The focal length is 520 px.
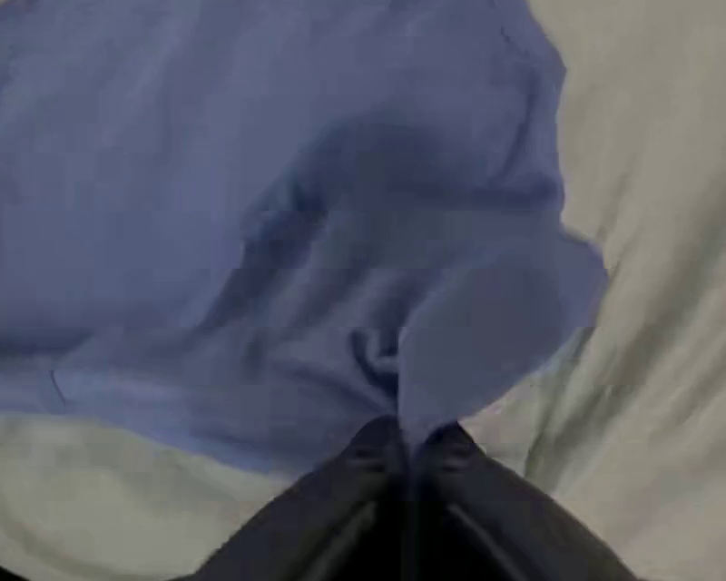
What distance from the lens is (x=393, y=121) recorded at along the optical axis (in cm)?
23.5

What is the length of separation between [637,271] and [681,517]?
100 millimetres

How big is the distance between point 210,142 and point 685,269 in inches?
9.48

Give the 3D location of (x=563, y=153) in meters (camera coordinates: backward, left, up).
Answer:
(-0.208, -0.088, 0.059)

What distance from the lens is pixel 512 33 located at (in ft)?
0.747

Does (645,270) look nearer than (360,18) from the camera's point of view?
Yes

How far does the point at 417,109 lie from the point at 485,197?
56 millimetres

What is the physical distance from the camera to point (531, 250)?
0.201 meters

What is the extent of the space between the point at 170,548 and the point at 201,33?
0.978 ft

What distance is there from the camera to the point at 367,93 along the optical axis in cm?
24.4

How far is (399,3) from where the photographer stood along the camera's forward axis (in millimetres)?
251

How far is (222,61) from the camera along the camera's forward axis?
278 mm

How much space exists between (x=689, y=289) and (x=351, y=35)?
21.1cm

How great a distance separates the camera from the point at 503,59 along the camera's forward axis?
0.226 meters

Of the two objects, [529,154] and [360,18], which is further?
[360,18]

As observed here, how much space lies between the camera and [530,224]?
204 millimetres

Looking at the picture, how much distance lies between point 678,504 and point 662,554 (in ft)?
0.067

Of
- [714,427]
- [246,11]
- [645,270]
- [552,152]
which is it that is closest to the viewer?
[714,427]

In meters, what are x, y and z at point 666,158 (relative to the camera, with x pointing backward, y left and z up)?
(-0.192, -0.132, 0.054)

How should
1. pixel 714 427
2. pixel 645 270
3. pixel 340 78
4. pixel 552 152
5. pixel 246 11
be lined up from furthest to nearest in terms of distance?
pixel 246 11 → pixel 340 78 → pixel 552 152 → pixel 645 270 → pixel 714 427

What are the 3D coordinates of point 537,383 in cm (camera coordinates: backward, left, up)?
(-19.1, -6.7, -3.7)

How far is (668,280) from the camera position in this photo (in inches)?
7.19
